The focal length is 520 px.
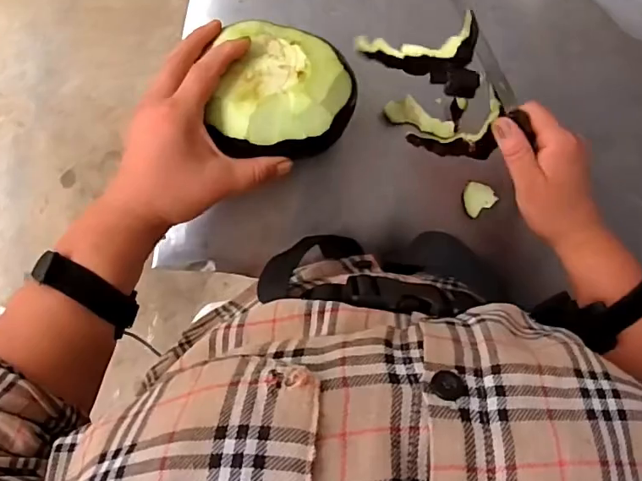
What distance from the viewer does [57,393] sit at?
10.85 inches

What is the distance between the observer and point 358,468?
0.507 ft

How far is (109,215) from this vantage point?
30.4 cm

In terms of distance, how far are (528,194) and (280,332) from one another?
0.202 meters

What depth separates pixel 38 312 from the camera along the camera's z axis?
0.273 m

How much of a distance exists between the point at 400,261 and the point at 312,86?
0.172 meters

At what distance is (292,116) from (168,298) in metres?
1.030

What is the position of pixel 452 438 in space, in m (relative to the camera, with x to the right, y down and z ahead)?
(0.044, 0.066, 0.160)

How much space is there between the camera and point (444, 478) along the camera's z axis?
0.151 meters

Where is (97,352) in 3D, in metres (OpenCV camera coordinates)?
(-0.144, 0.071, 0.306)

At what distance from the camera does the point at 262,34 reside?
352 mm

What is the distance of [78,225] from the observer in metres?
0.305

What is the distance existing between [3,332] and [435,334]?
0.819 ft

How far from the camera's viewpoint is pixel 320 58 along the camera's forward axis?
1.125 feet

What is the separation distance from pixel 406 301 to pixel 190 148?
0.163 metres

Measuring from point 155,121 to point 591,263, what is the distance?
308 mm

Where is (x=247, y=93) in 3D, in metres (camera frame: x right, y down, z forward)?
(-0.049, -0.099, 0.334)

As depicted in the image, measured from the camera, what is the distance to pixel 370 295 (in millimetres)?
284
